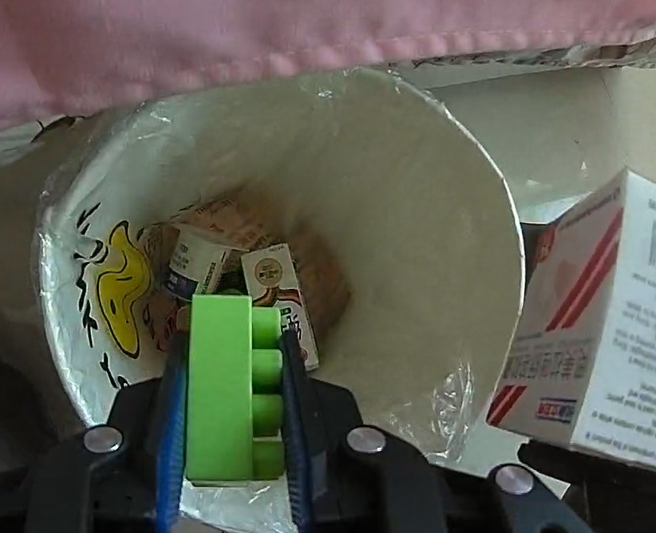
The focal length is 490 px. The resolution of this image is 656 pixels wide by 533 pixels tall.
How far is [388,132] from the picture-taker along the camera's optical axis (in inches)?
10.96

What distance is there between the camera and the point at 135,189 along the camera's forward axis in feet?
0.859

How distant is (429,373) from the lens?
0.277 meters

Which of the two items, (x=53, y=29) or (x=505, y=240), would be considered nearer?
(x=53, y=29)

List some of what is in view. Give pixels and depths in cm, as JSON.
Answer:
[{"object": "white trash bin", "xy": [466, 257], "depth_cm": 30.2}, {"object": "green toy brick", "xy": [223, 400], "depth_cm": 9.8}]

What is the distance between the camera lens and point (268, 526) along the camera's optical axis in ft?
0.685

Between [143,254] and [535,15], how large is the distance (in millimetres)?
324

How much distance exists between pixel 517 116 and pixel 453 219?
1.362 feet

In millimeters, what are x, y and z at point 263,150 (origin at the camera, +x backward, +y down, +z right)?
(-331, -80, -44)

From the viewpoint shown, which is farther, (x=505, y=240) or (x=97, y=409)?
(x=505, y=240)

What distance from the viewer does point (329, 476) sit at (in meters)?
0.077

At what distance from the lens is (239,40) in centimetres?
10.4

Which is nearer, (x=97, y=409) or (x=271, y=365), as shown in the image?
(x=271, y=365)

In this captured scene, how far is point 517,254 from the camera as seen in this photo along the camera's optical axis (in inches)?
10.42

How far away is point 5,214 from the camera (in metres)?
0.420

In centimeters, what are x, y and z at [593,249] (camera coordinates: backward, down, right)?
(-9.1, -0.2, 5.6)

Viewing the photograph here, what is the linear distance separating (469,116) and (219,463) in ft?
1.955

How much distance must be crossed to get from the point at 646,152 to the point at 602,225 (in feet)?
2.815
